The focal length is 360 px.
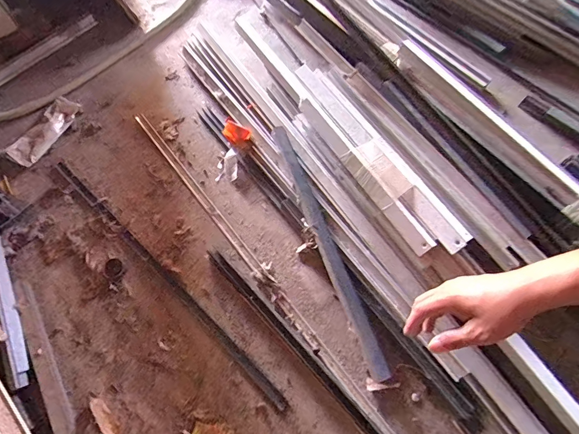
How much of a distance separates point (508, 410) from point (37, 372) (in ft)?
2.51

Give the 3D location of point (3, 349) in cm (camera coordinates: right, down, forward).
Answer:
(-46.2, 21.3, 58.5)

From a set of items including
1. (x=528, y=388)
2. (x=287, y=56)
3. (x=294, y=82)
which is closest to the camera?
(x=528, y=388)

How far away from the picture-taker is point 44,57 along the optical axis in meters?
0.95

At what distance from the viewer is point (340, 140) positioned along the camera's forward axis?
677 millimetres

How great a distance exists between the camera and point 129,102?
897mm

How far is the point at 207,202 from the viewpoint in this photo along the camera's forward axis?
2.525ft

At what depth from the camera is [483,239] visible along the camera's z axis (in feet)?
2.04

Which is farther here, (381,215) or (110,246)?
(110,246)

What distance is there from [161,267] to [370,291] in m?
0.40

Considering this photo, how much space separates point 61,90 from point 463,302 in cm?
97.6

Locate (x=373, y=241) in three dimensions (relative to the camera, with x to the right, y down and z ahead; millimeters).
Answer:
(161, 47, 698)

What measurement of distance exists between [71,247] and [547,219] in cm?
88.2

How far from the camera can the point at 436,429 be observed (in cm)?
60.9

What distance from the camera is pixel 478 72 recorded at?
0.91 meters

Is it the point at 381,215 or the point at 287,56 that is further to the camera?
the point at 287,56

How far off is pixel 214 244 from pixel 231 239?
0.04 metres

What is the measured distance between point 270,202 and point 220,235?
0.13 m

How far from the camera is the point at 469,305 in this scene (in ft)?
1.36

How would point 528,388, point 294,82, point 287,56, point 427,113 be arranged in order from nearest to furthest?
1. point 528,388
2. point 427,113
3. point 294,82
4. point 287,56

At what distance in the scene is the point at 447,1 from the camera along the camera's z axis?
998 mm

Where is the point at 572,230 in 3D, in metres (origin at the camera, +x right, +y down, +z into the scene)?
(0.480, 0.023, 0.620)

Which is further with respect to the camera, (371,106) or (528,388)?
(371,106)
